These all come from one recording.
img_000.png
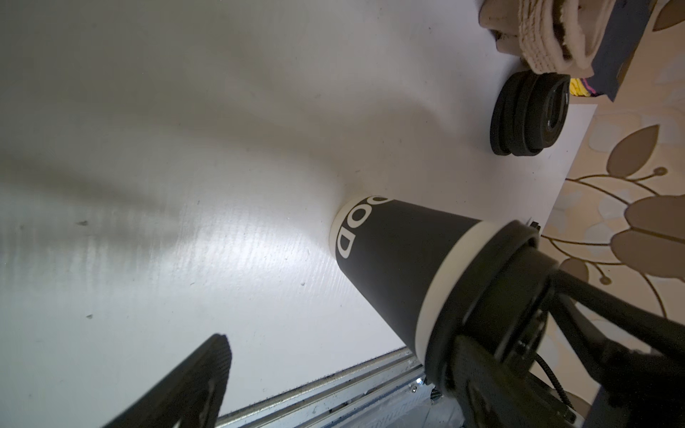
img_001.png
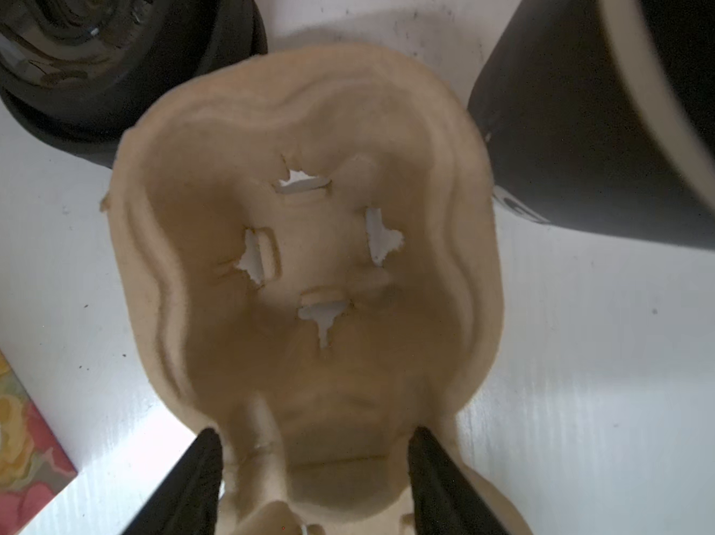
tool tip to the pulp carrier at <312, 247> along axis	0.06m.
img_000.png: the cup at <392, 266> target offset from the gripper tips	0.03m right; 0.00m up; 0.04m forward.
